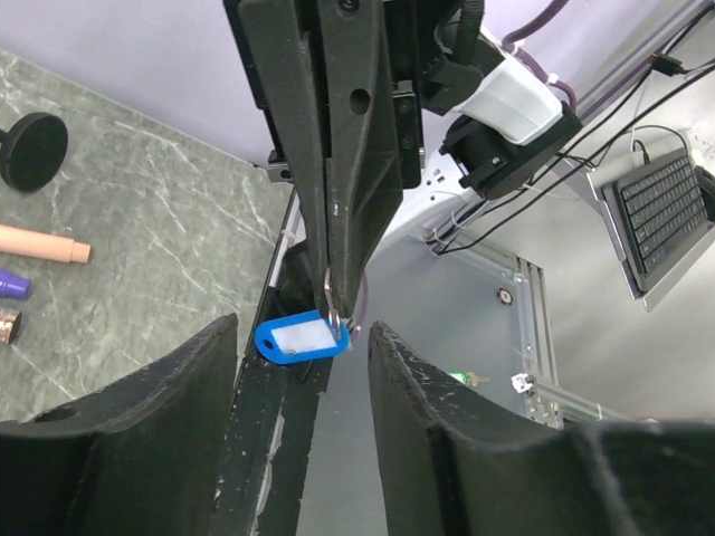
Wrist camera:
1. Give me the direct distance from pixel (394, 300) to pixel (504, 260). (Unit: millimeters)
338
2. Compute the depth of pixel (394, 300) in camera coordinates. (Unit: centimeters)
84.6
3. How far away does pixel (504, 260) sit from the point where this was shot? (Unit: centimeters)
106.1
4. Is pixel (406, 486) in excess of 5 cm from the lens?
yes
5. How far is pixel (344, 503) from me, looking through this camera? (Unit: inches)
24.3
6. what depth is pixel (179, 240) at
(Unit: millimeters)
697
